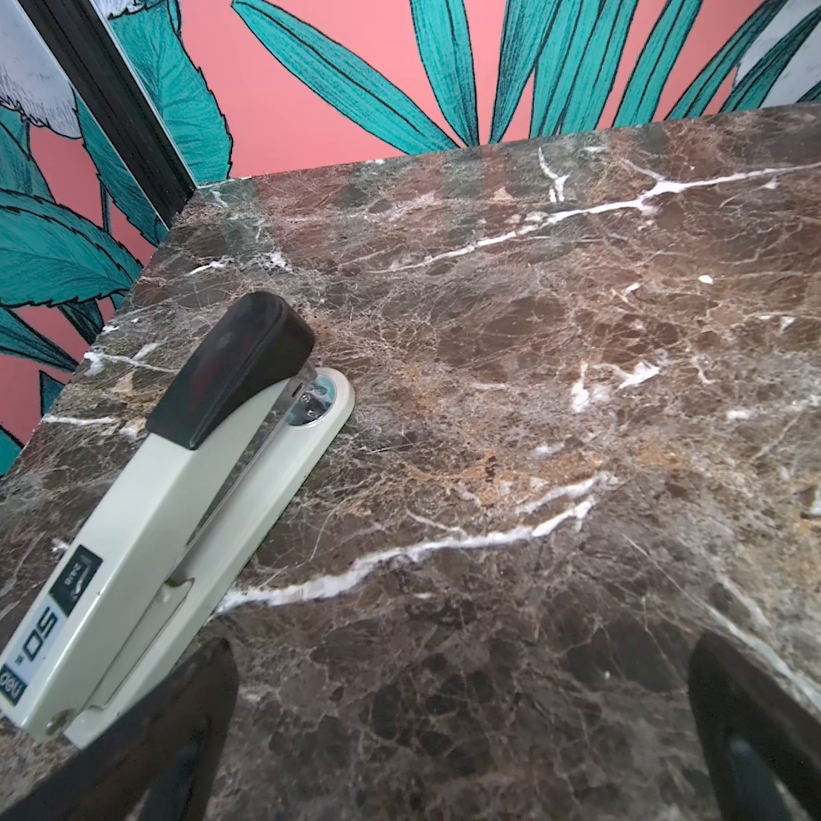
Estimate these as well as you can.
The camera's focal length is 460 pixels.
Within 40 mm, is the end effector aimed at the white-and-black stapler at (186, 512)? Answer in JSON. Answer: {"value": false}
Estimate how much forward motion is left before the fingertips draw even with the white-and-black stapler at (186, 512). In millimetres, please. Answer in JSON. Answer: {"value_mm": 64}
